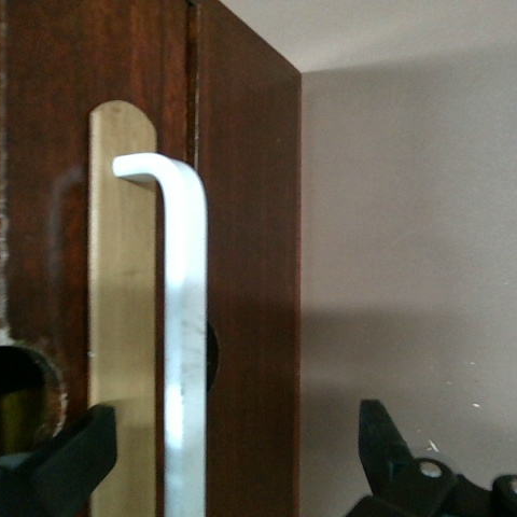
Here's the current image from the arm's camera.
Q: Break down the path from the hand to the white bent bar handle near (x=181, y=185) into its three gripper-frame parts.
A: 1.6 cm to the left / 9.0 cm up / 2.1 cm back
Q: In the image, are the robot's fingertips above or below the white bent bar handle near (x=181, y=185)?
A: below
